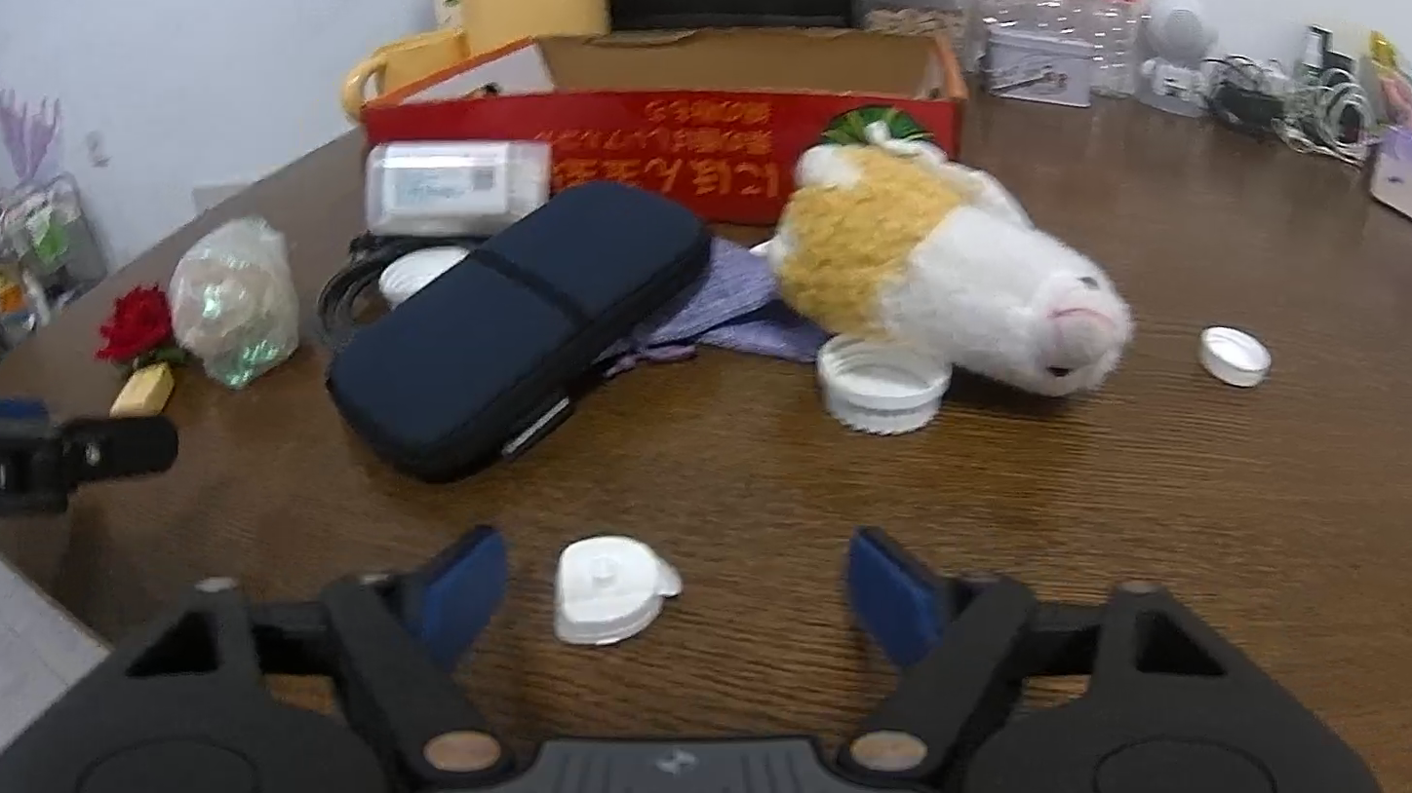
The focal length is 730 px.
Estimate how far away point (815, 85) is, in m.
0.51
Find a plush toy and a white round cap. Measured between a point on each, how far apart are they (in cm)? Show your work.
Plush toy: at (897, 243), depth ≈ 20.0 cm
White round cap: at (609, 585), depth ≈ 16.4 cm
Gap in the image plane ≈ 11.7 cm
Depth gap = 20.0 − 16.4 = 3.6 cm
Straight-line distance = √(gap in the image plane² + depth gap²) = √(11.7² + 3.6²) = 12.2 cm
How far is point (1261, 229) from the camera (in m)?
0.34
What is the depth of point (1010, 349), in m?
0.19
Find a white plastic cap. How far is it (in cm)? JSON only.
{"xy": [1227, 353], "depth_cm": 22.1}
